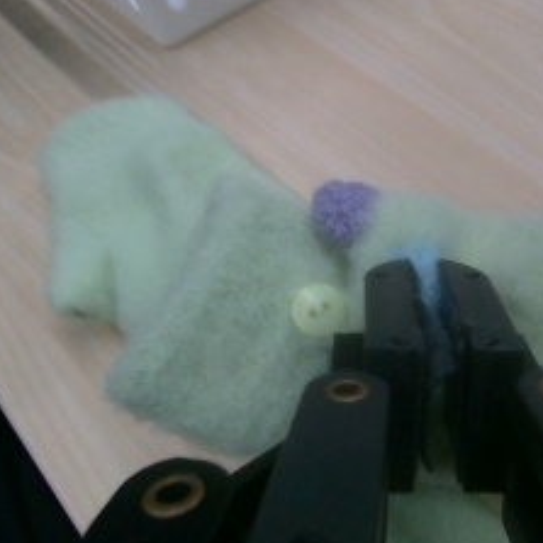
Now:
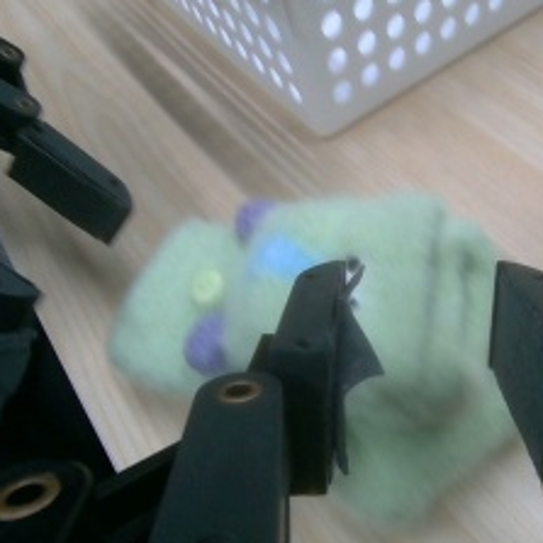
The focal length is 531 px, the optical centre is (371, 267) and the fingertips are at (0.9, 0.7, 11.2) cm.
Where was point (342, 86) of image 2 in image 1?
out of view
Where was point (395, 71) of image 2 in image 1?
out of view
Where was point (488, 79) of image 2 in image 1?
out of view
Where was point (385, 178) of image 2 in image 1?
[223, 81]
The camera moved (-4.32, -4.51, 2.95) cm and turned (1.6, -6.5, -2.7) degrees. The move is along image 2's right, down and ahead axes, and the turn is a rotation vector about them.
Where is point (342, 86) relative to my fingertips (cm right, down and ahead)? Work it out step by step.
In image 1: out of view, so can't triangulate
Estimated depth ≈ 22.0 cm
Right of the camera = (x − centre x) × depth ÷ focal length = (342 − 371) × 22.0 ÷ 531 = -1.2 cm
Down from the camera = (y − centre y) × depth ÷ focal length = (86 − 267) × 22.0 ÷ 531 = -7.5 cm
From the fingertips = (right, down, depth) − fingertips = (-1.2, -7.5, 22.0) − (0.9, 0.7, 11.2) = (-2.1, -8.2, 10.8) cm
Between the fingers? no
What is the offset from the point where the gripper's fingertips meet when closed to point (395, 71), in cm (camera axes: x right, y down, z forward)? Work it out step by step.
In image 1: out of view, so can't triangulate
Estimated depth ≈ 23.4 cm
Right of the camera = (x − centre x) × depth ÷ focal length = (395 − 371) × 23.4 ÷ 531 = 1.1 cm
Down from the camera = (y − centre y) × depth ÷ focal length = (71 − 267) × 23.4 ÷ 531 = -8.6 cm
From the fingertips = (right, down, depth) − fingertips = (1.1, -8.6, 23.4) − (0.9, 0.7, 11.2) = (0.2, -9.3, 12.2) cm
Between the fingers? no
